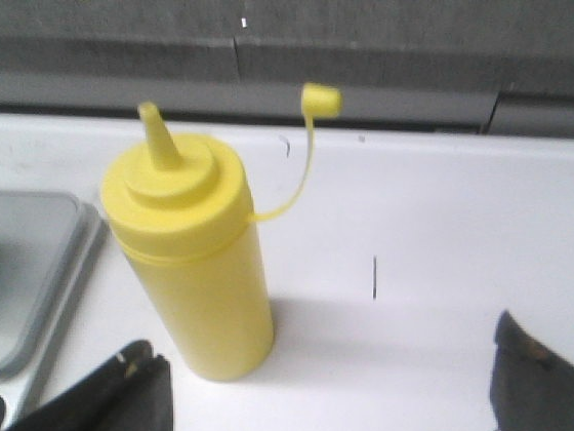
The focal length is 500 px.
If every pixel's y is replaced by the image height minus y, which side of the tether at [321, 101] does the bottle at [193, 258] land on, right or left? Left
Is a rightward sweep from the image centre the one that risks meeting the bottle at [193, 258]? No
